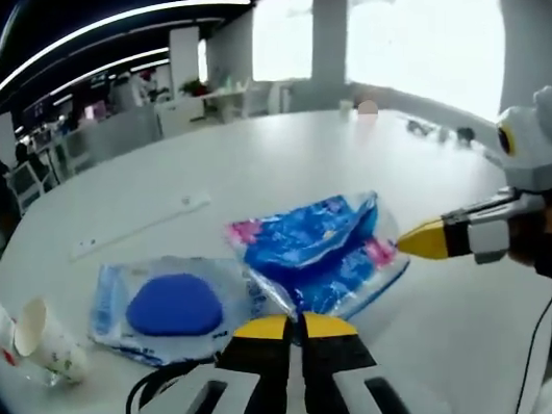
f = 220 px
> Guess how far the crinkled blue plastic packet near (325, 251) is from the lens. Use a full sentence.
The camera is separated from the crinkled blue plastic packet near (325, 251) by 139 millimetres.
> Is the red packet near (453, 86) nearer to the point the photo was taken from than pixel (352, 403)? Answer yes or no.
I'd need a view that shows the red packet, and this one doesn't.
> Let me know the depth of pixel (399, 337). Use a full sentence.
From the lens, pixel (399, 337) is about 161 millimetres away.
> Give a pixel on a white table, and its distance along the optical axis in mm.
(246, 174), 458 millimetres
